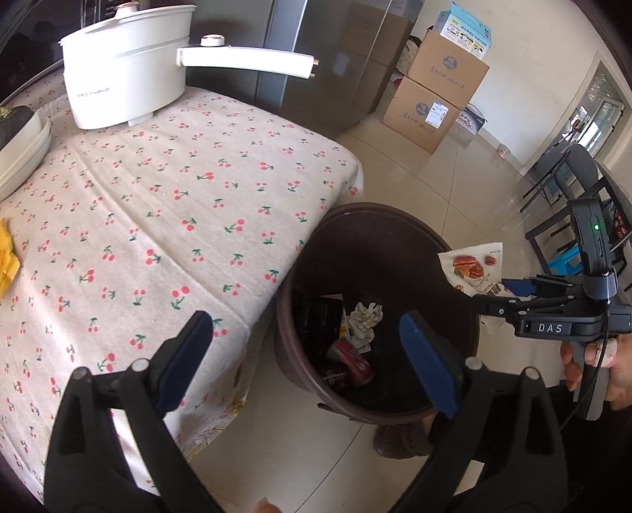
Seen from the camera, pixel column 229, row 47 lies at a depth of 247 millimeters.
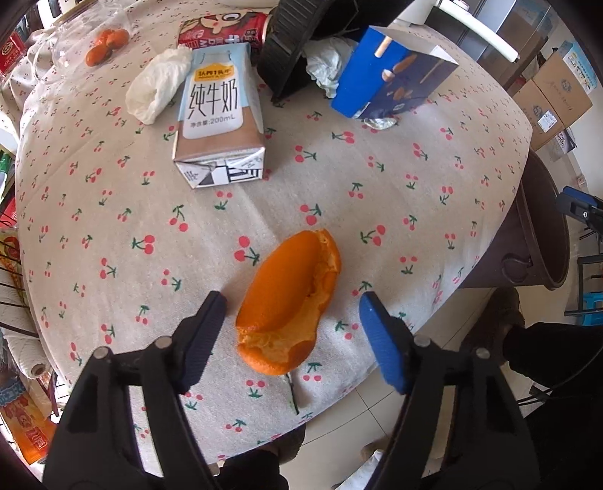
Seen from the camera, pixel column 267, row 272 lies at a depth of 106 millimeters.
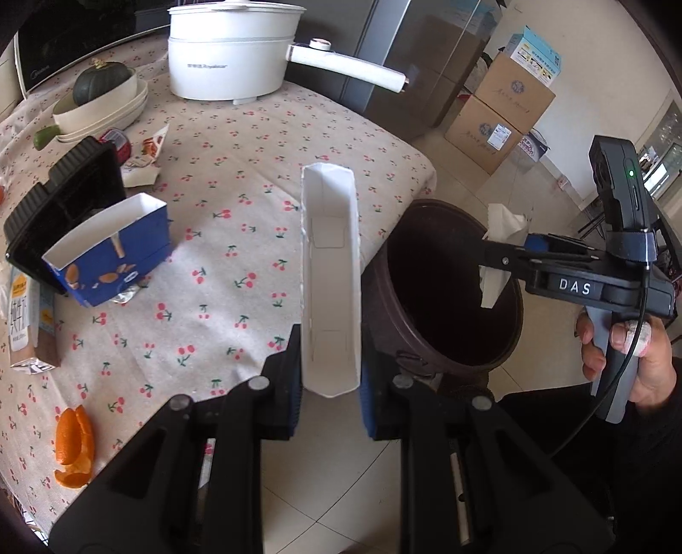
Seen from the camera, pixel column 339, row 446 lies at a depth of 424 millimeters.
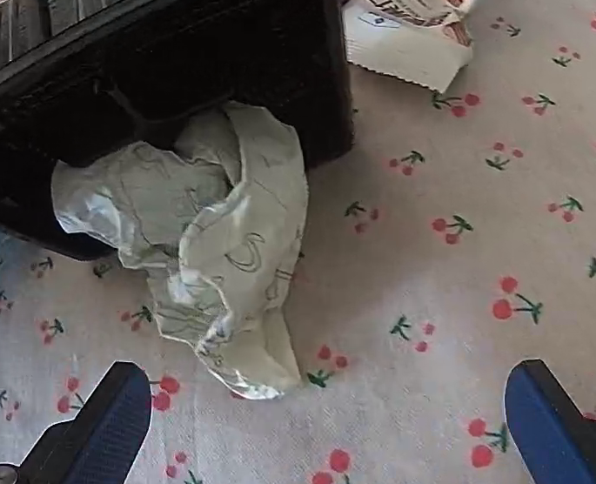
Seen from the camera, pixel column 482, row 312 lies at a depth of 151 millimeters.
